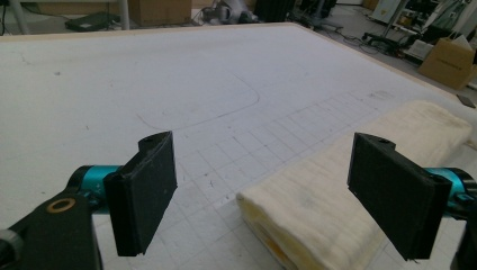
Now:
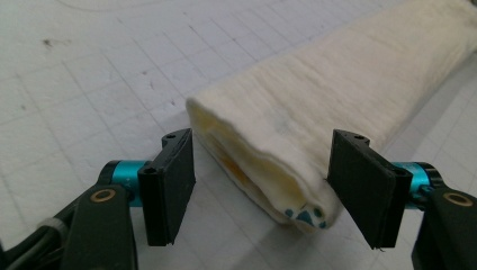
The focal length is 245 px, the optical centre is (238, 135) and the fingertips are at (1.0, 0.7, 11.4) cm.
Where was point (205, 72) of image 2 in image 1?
[247, 173]
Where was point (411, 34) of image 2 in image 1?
[402, 136]
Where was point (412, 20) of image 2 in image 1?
[400, 125]
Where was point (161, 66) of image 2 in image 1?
[217, 169]
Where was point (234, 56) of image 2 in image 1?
[267, 159]
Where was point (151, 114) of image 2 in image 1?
[213, 206]
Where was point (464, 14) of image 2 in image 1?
[443, 116]
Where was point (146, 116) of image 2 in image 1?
[210, 208]
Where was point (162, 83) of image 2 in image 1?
[218, 182]
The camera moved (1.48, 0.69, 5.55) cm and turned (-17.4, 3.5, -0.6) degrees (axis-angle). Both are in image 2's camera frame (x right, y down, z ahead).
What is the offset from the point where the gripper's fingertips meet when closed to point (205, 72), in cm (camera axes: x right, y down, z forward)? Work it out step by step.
Match in image 1: (247, 173)
Lens distortion: small
Without the rotation = (247, 173) rotated by (17.4, -3.5, 0.6) degrees = (232, 98)
Disparity in x = 232 - 205 = 27 px
Pixels from centre = 232 - 238 = -6 px
Depth = (focal length * move right - pixels from centre * move ahead) / disparity = (245 * 1.48 - (-6) * 5.55) / 27 = (362.6 - (-33.3)) / 27 = 395.9 / 27 = 14.7 cm
Right of the camera = (x - centre x) * depth / focal length = (205 - 238) * 14.7 / 245 = -2.0 cm
Down from the camera = (y - centre y) * depth / focal length = (72 - 135) * 14.7 / 245 = -3.8 cm
Offset = (right, down, depth) - fingertips = (-2.0, -3.8, 14.7) - (1.0, 0.7, 11.4) = (-3.0, -4.5, 3.3) cm
Between the fingers? no
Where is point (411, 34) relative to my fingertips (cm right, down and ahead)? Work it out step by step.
Match in image 1: (402, 136)
Lens distortion: small, but the parallax is too slight for a reliable depth
Depth ~ 19.0 cm
Right of the camera = (x - centre x) * depth / focal length = (411 - 238) * 19.0 / 245 = 13.4 cm
Down from the camera = (y - centre y) * depth / focal length = (34 - 135) * 19.0 / 245 = -7.8 cm
Offset = (right, down, depth) - fingertips = (13.4, -7.8, 19.0) - (1.0, 0.7, 11.4) = (12.4, -8.5, 7.6) cm
Between the fingers? no
